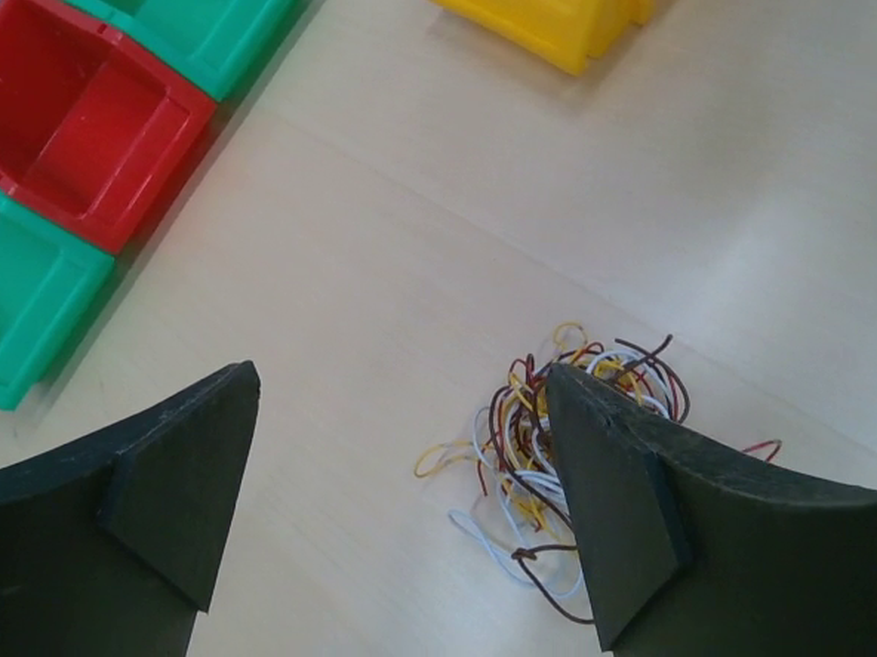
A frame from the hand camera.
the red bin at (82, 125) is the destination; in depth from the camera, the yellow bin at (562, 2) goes farther
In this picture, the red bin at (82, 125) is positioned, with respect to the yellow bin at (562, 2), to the left.
